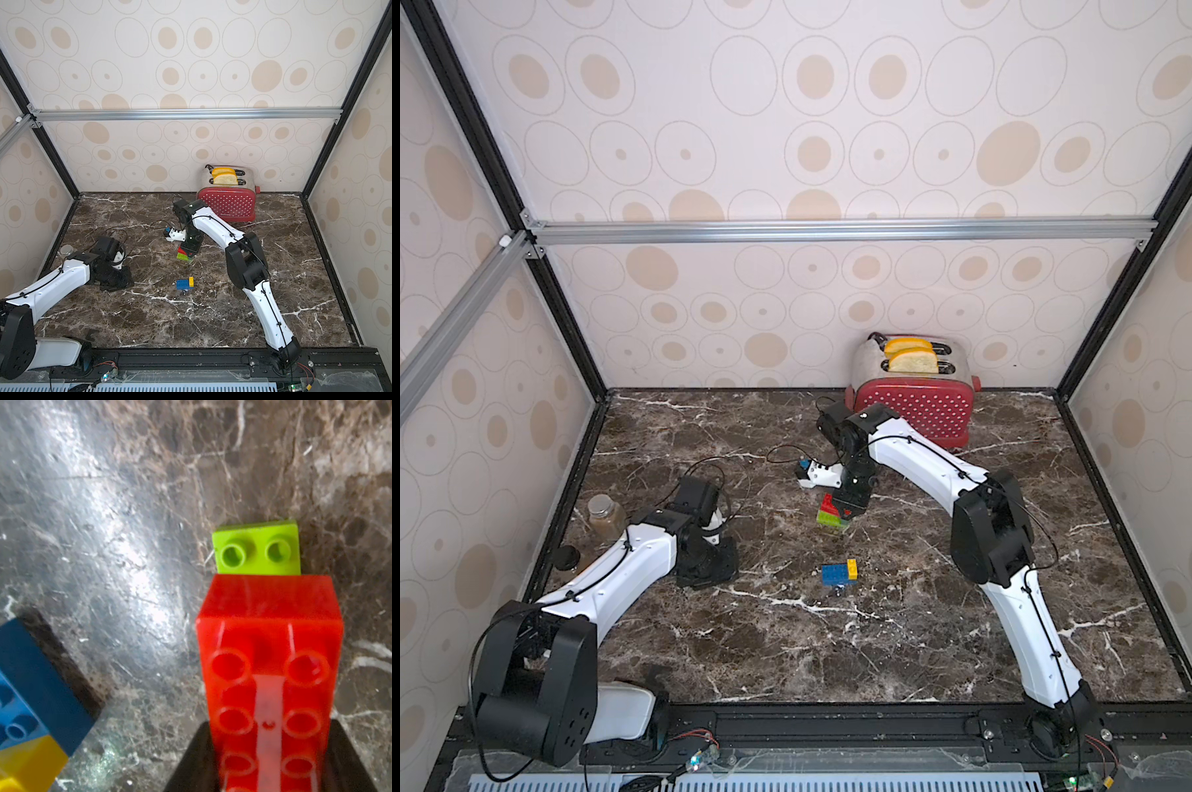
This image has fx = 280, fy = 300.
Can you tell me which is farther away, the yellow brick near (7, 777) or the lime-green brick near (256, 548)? the yellow brick
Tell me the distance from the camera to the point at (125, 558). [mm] about 130 mm
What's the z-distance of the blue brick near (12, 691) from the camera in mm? about 148 mm
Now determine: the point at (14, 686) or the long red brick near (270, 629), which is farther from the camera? the point at (14, 686)
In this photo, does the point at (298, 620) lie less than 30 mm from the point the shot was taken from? no
